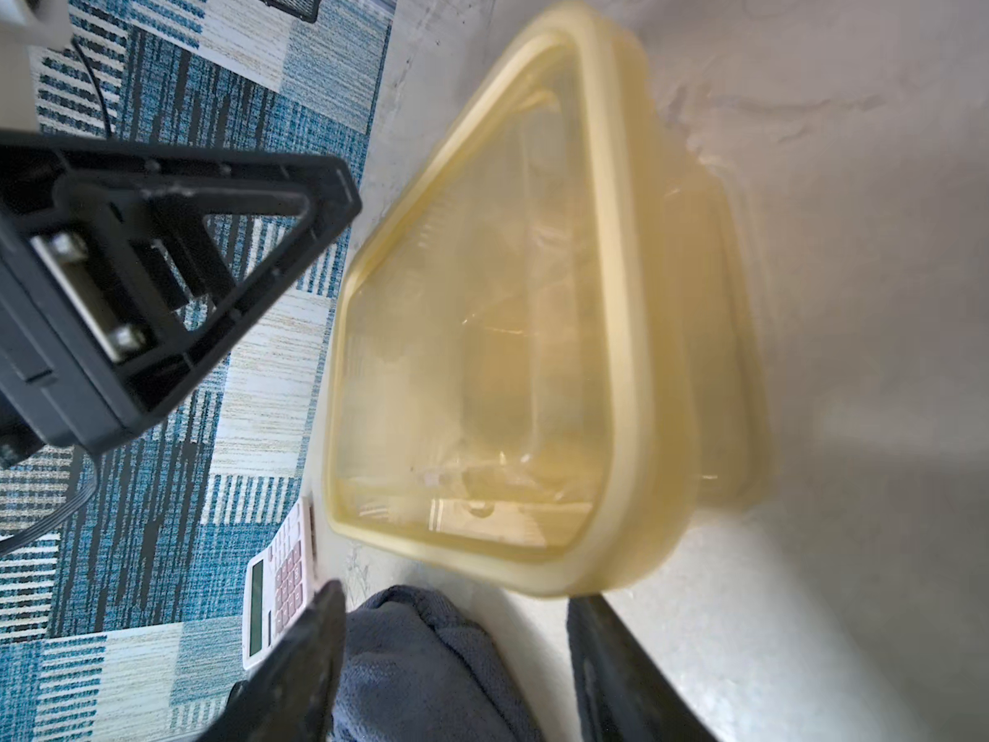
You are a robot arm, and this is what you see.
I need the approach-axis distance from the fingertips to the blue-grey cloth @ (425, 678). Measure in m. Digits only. 0.03
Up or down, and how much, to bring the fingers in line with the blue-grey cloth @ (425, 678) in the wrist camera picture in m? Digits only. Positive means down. 0.08
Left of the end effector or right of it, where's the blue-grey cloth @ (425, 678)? left
